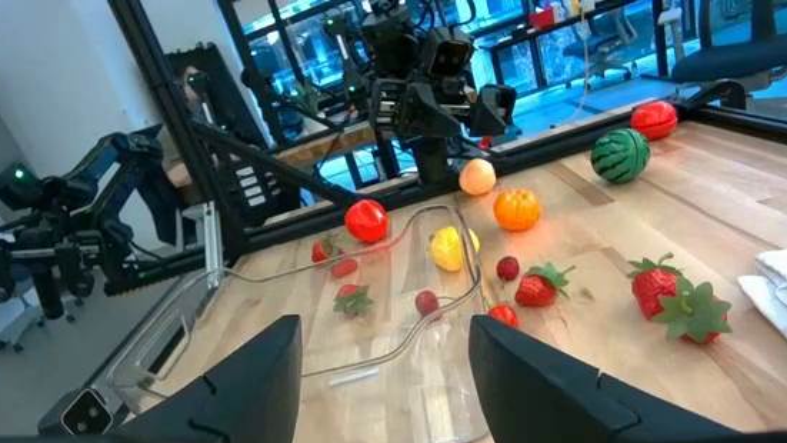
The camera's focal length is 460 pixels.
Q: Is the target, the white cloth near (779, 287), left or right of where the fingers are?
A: Right.
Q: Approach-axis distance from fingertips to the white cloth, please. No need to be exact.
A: About 7 inches.
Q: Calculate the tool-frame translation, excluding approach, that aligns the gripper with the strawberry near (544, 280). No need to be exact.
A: Right: 6 inches and down: 4 inches.
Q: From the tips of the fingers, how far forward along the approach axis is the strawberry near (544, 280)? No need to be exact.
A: About 10 inches.
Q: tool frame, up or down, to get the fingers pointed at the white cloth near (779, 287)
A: Down.
